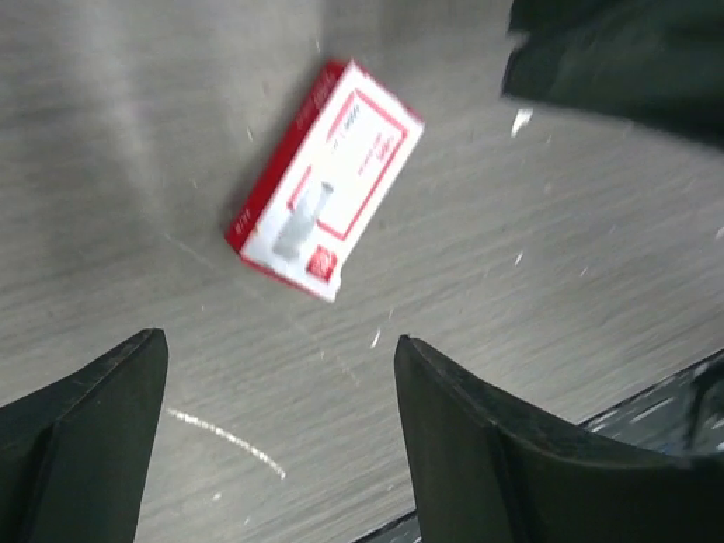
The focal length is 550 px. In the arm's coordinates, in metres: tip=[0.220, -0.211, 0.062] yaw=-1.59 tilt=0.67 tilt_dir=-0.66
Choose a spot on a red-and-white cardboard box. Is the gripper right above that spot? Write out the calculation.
Red-and-white cardboard box: pixel (350, 141)
Where the gripper would land: (218, 282)
Offset right in the picture ~ 0.040 m
Offset up in the picture ~ 0.049 m
Picture right, in the arm's axes = (cos(yaw), sin(yaw)) = (cos(-1.59), sin(-1.59)) = (-0.019, -1.000)
Picture up, in the arm's axes = (-sin(yaw), cos(yaw)) = (1.000, -0.019)
Move = offset right * picture right + offset up * picture up = 0.040 * (-0.019, -1.000) + 0.049 * (1.000, -0.019) = (0.048, -0.041) m
New position = tip + move = (0.220, -0.211) + (0.048, -0.041) = (0.268, -0.252) m
Length of the move = sqrt(0.048**2 + (-0.041)**2) = 0.063 m
Lined up (within 0.02 m)? 0.063 >= 0.02, so no
